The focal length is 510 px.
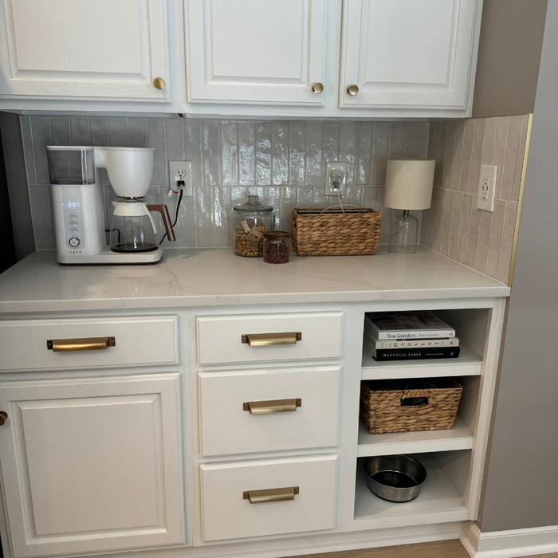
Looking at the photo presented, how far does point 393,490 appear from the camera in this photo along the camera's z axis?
1.66 metres

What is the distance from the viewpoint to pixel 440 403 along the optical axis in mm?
1603

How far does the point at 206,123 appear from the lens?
1.79 meters

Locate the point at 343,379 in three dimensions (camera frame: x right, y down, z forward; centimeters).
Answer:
(19, 29, 146)

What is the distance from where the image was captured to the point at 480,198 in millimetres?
1548

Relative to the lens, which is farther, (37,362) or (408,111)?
(408,111)

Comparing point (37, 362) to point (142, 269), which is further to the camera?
point (142, 269)

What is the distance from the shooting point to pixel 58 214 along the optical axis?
5.10 feet

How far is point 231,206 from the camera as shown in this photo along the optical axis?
186 cm

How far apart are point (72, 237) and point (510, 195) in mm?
1286

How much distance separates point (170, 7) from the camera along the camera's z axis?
4.52 feet

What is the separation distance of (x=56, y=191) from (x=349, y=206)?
100 cm

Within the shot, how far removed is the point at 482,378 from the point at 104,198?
1376mm

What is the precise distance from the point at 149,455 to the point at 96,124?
3.58 feet

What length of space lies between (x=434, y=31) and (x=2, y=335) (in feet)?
4.77

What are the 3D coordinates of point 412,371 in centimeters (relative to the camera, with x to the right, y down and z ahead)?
(40, 28, 152)

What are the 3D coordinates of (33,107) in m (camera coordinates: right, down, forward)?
(-0.68, -0.48, 1.42)

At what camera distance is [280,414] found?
56.9 inches

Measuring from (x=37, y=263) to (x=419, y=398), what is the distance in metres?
1.29

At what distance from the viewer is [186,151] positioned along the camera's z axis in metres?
1.80
